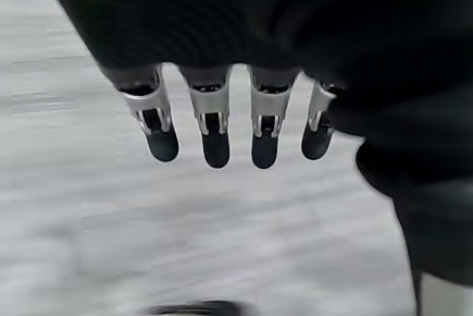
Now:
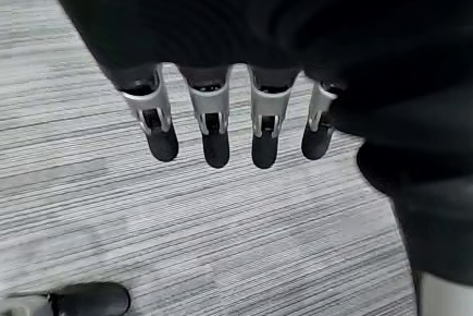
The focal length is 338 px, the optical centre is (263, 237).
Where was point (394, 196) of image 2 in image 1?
on the gripper
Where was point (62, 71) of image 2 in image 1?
hidden
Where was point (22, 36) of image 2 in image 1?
hidden
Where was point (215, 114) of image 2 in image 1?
on the gripper
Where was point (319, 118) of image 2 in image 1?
on the gripper
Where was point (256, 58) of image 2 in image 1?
on the gripper
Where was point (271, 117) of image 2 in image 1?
on the gripper
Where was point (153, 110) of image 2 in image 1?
on the gripper
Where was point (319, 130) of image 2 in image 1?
on the gripper
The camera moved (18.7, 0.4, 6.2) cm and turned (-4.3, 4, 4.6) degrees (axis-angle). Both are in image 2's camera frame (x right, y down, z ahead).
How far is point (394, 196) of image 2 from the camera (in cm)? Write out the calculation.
Same point in image 1: it moves with the camera, so can't triangulate
Estimated depth ≈ 6.0 cm
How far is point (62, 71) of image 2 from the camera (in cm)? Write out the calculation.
Same point in image 1: hidden, so can't triangulate
Estimated depth ≈ 56.2 cm
